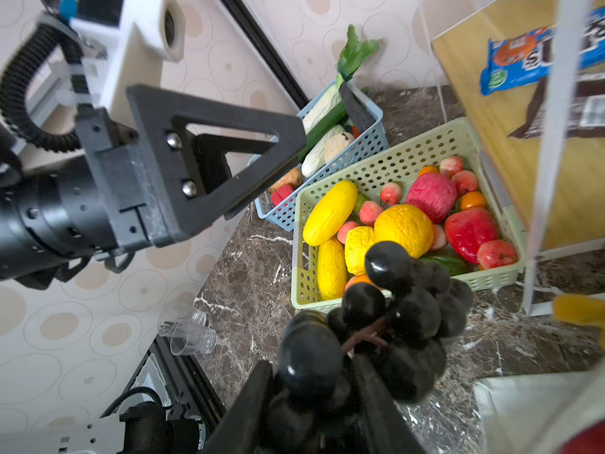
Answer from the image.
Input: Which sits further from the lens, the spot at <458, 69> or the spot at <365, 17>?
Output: the spot at <365, 17>
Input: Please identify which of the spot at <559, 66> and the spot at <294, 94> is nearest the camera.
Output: the spot at <559, 66>
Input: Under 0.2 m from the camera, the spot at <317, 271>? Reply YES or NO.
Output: NO
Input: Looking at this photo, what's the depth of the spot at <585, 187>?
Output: 0.170 m
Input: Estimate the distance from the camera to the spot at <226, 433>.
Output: 0.062 m
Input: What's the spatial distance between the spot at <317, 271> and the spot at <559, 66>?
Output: 0.371 m
